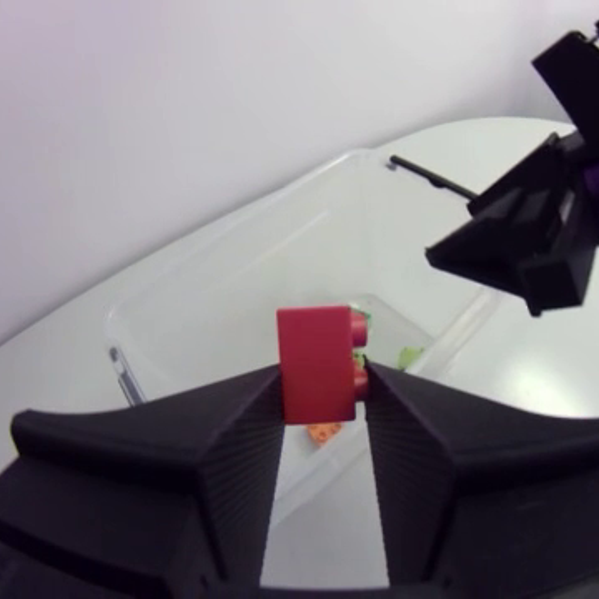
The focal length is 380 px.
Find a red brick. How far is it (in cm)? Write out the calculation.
Pixel: (316, 365)
Opposite edges: (321, 307), (325, 425)
Size in pixels = sqrt((325 - 321)^2 + (425 - 307)^2) = 118 px
Physical size ≈ 3.3 cm
Distance from the camera = focal length * physical size / size in pixels = 380 * 3.3 / 118 = 10.6 cm
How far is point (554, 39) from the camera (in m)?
0.759
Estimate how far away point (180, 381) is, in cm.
30.7
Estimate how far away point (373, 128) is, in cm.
65.5
